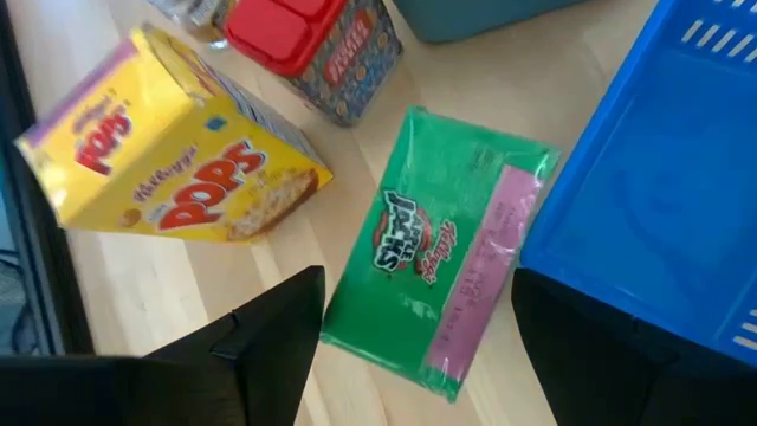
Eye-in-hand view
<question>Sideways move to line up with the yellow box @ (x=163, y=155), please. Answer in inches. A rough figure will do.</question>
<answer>4in left</answer>
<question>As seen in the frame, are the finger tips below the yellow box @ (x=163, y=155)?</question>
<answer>yes</answer>
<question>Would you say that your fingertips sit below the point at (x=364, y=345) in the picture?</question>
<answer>no</answer>
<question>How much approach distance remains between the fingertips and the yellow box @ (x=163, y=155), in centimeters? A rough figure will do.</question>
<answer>around 4cm</answer>
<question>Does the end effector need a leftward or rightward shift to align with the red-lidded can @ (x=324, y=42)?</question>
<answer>left</answer>
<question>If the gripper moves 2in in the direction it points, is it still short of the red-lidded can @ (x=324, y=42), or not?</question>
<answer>yes</answer>
